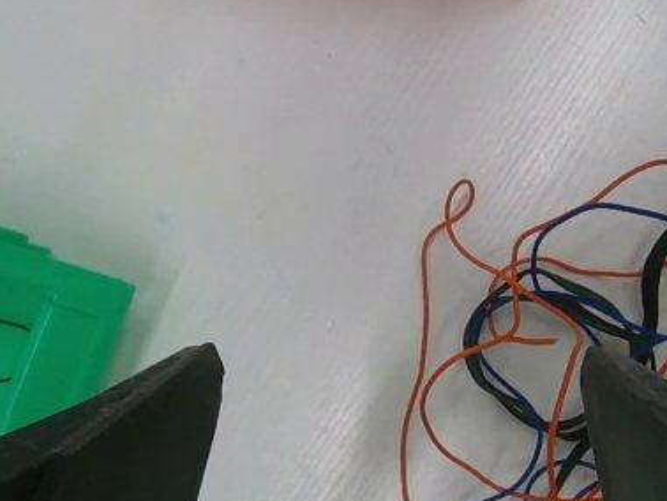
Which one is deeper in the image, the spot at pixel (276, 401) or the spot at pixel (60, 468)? The spot at pixel (276, 401)
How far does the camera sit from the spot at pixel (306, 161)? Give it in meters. 0.294 m
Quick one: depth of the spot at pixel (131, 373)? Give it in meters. 0.297 m
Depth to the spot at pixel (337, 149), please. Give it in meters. 0.292 m
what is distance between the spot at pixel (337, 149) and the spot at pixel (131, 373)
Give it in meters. 0.126 m
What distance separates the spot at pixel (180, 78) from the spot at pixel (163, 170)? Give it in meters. 0.041 m
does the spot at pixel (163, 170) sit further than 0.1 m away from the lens Yes
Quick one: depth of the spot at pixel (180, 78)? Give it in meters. 0.313 m
